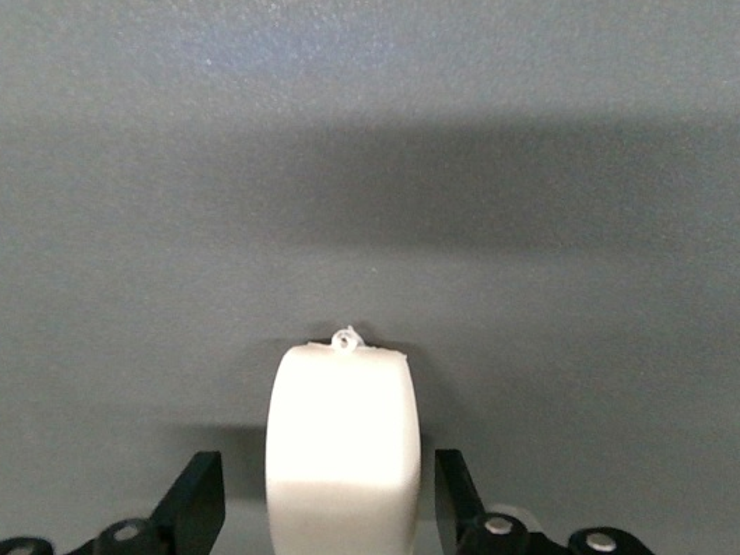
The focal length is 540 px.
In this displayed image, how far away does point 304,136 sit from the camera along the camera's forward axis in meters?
0.131

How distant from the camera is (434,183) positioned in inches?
5.25

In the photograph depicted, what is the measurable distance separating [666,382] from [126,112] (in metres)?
0.158

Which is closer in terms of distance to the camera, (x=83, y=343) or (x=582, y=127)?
(x=582, y=127)

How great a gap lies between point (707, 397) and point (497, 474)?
6.2 cm

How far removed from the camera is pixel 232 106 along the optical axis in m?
0.129

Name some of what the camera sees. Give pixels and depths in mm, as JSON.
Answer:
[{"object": "bun", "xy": [342, 443], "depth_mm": 130}]

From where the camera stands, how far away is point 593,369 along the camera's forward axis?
148mm

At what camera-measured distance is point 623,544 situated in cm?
10.3

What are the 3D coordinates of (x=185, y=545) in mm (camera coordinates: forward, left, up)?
(125, 44, -63)

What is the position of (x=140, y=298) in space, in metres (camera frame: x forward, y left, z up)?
(0.148, 0.063, -0.006)

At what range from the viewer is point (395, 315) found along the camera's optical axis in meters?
0.146

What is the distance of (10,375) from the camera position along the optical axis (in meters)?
0.159

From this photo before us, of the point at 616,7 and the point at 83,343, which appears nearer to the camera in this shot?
the point at 616,7

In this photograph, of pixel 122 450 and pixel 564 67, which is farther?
pixel 122 450

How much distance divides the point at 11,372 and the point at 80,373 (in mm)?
21

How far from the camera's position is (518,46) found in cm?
12.2

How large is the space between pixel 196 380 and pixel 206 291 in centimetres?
2.9
